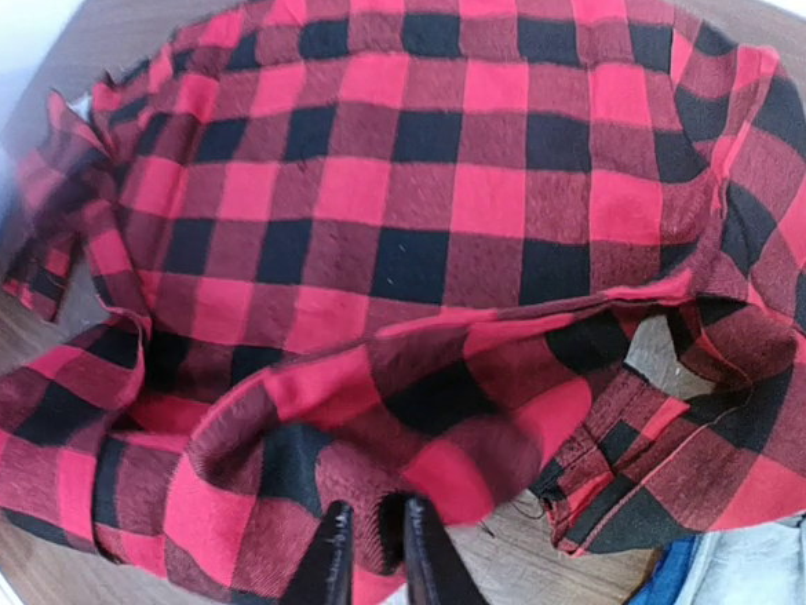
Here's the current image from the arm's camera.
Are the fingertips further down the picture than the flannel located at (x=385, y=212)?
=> yes
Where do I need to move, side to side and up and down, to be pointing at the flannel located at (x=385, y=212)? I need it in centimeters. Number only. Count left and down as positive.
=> -0.5, -1.1
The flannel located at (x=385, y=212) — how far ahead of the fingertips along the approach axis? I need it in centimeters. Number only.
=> 19.4
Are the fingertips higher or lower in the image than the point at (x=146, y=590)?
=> higher
